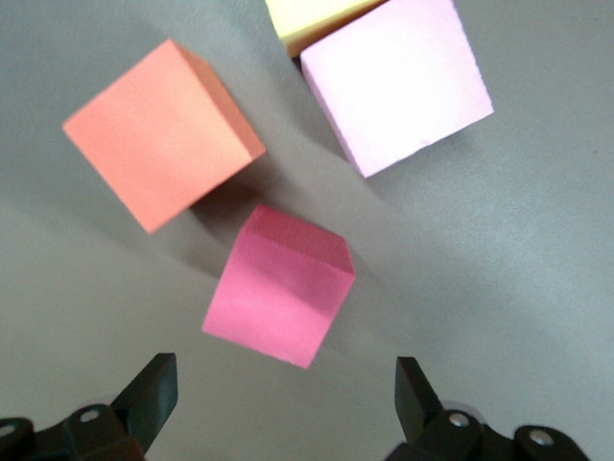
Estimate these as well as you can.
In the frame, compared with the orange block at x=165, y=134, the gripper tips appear lower.
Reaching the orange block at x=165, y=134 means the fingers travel 0.053 metres to the left, 0.106 metres up and 0.007 metres forward.
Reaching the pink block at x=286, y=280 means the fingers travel 0.001 metres to the left, 0.038 metres up and 0.020 metres forward.
